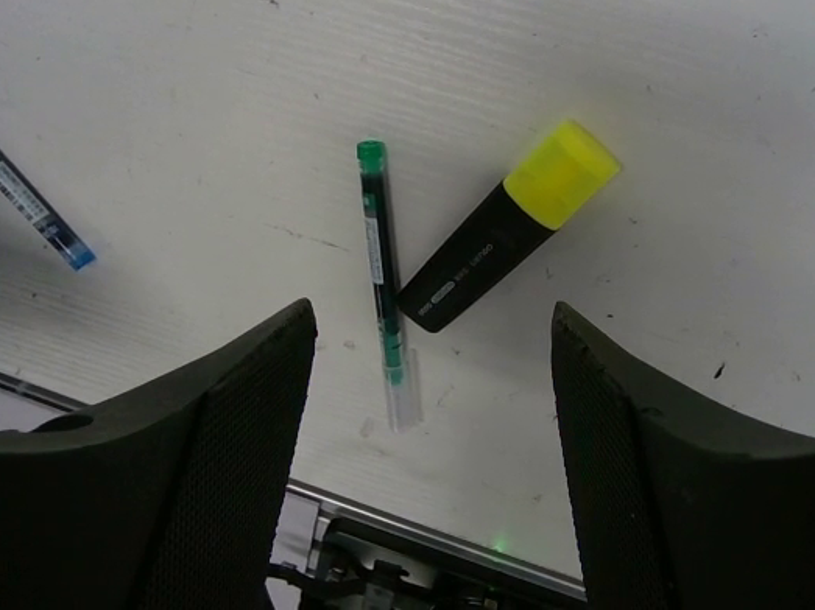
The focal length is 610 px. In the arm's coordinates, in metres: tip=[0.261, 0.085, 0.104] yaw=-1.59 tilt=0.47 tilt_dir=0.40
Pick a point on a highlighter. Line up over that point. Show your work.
Highlighter: pixel (511, 229)
Where the gripper would land: (487, 191)
Offset right in the image ≈ 0.010 m
Offset up in the image ≈ -0.012 m
Image right, in the arm's axes = (cos(yaw), sin(yaw)) = (cos(-1.59), sin(-1.59)) = (-0.019, -1.000)
Image up, in the arm's axes = (-sin(yaw), cos(yaw)) = (1.000, -0.019)
Move = offset right × image right + offset up × image up = 0.010 × (-0.019, -1.000) + (-0.012) × (1.000, -0.019) = (-0.012, -0.010) m
Target = tip + move = (0.261, 0.085) + (-0.012, -0.010) = (0.249, 0.075) m
Length of the move = √((-0.012)² + (-0.010)²) = 0.016 m
Lined up already (within 0.02 m)? 0.016 < 0.02, so yes
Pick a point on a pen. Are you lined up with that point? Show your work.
Pen: pixel (381, 268)
Where the gripper would land: (487, 191)
Offset right in the image ≈ -0.043 m
Offset up in the image ≈ -0.038 m
Image right, in the arm's axes = (cos(yaw), sin(yaw)) = (cos(-1.59), sin(-1.59)) = (-0.019, -1.000)
Image up, in the arm's axes = (-sin(yaw), cos(yaw)) = (1.000, -0.019)
Move = offset right × image right + offset up × image up = -0.043 × (-0.019, -1.000) + (-0.038) × (1.000, -0.019) = (-0.037, 0.044) m
Target = tip + move = (0.261, 0.085) + (-0.037, 0.044) = (0.224, 0.129) m
Length of the move = √((-0.037)² + 0.044²) = 0.057 m
Lined up (within 0.02 m)? 0.057 ≥ 0.02, so no
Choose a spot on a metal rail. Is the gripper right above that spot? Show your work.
Metal rail: pixel (444, 542)
Where the gripper would land: (487, 191)
Offset right in the image ≈ -0.020 m
Offset up in the image ≈ -0.218 m
Image right, in the arm's axes = (cos(yaw), sin(yaw)) = (cos(-1.59), sin(-1.59)) = (-0.019, -1.000)
Image up, in the arm's axes = (-sin(yaw), cos(yaw)) = (1.000, -0.019)
Move = offset right × image right + offset up × image up = -0.020 × (-0.019, -1.000) + (-0.218) × (1.000, -0.019) = (-0.218, 0.024) m
Target = tip + move = (0.261, 0.085) + (-0.218, 0.024) = (0.043, 0.109) m
Length of the move = √((-0.218)² + 0.024²) = 0.219 m
Lined up (within 0.02 m)? 0.219 ≥ 0.02, so no
